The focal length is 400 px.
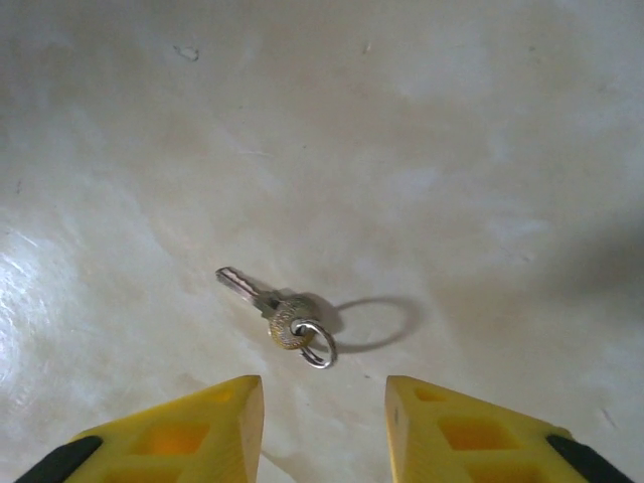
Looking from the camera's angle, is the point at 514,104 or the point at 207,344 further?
the point at 207,344

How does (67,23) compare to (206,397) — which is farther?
(67,23)

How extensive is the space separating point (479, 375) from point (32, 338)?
146 mm

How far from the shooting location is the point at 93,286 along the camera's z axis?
0.126 meters

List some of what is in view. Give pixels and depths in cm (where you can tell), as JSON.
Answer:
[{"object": "ring", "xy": [319, 349]}, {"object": "key", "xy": [275, 310], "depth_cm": 11.7}, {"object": "table", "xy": [453, 151], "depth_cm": 10.2}]

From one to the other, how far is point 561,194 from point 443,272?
35 millimetres

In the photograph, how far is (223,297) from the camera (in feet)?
0.394

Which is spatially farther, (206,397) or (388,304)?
(388,304)

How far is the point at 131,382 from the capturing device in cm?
13.2

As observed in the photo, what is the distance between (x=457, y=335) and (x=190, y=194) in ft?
0.283

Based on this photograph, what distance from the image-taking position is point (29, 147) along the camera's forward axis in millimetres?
120

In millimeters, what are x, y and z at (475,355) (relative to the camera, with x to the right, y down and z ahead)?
(43, 31, 112)

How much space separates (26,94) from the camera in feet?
0.381

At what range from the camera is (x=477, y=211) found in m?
0.104

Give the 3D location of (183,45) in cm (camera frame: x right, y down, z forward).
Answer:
(-3.8, -5.4, 10.6)

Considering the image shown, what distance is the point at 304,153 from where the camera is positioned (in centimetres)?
10.8

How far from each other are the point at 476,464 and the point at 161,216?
10.1 cm

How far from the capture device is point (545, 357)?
0.357 ft
